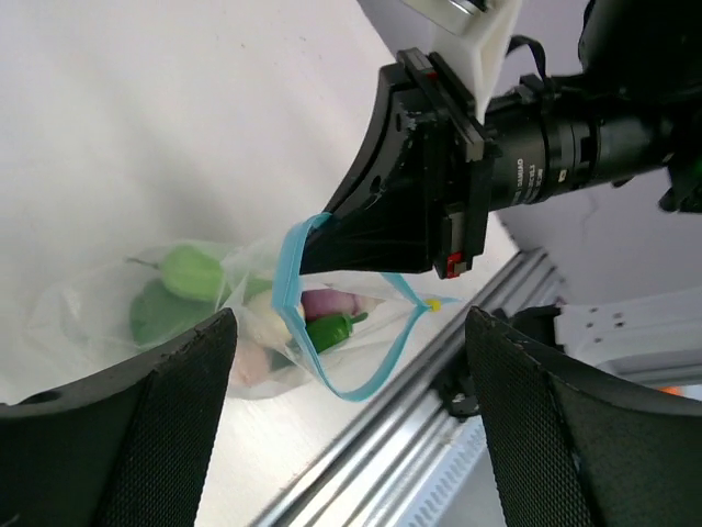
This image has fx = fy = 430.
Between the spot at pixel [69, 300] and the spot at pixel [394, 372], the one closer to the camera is the spot at pixel [69, 300].
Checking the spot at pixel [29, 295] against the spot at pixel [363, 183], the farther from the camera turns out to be the spot at pixel [29, 295].
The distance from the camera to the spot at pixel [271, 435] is 0.421 m.
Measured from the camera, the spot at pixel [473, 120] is 0.184 m away.
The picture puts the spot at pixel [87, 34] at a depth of 0.468 m.
